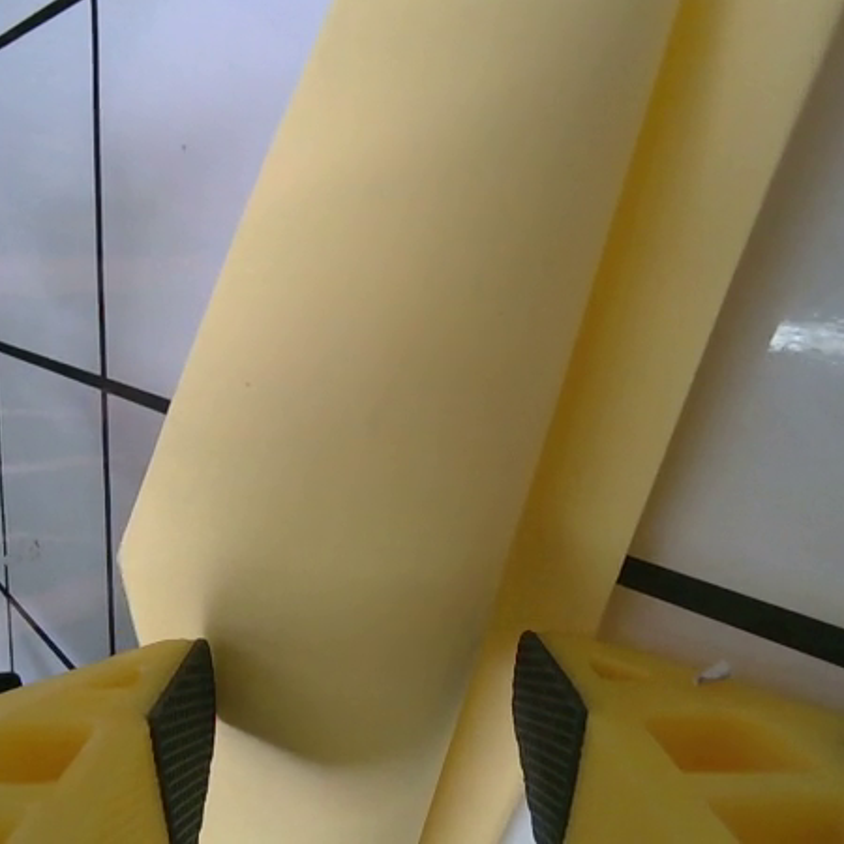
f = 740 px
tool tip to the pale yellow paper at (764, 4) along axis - 0.5 inches
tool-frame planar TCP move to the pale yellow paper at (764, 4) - 1.5 inches to the right, then 3.0 inches up
